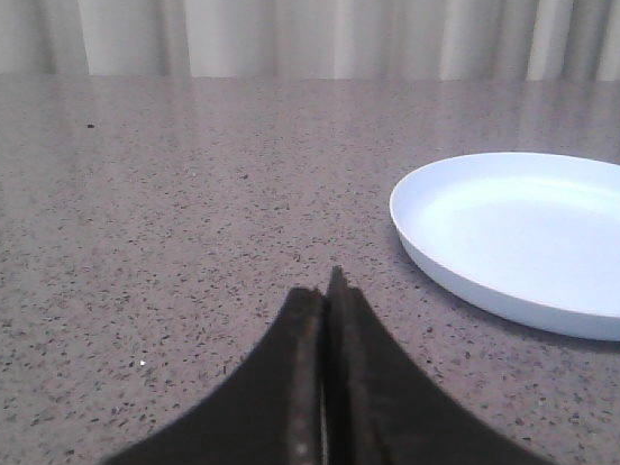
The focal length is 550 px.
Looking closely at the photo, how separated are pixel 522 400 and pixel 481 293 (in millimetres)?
50

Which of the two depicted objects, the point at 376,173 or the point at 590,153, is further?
the point at 590,153

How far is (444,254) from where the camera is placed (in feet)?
0.974

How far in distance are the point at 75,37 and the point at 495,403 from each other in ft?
2.218

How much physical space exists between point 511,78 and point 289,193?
0.447 meters

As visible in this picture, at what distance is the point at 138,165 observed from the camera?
42.1cm

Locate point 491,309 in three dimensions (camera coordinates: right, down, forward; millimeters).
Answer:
(81, 34, 248)

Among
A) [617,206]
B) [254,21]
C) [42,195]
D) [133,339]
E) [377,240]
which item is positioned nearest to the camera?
[133,339]

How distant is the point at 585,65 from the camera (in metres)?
0.672

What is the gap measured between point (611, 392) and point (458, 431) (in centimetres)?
17.2

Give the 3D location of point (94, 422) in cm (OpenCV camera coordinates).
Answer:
(-7.5, 6.6, 20.1)

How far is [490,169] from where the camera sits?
371 millimetres

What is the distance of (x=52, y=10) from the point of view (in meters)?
0.687

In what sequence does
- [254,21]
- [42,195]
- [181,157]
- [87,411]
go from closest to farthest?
[87,411] < [42,195] < [181,157] < [254,21]

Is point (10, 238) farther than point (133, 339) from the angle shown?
Yes

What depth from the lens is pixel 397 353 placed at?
0.298 feet

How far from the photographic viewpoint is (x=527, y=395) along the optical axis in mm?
207

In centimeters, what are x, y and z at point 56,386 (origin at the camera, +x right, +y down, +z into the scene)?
(-9.6, 5.8, 21.7)

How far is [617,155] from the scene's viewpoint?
43.2 cm

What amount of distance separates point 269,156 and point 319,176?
0.193 feet

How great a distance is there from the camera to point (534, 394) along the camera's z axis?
208 millimetres

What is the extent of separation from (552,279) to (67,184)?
317 millimetres
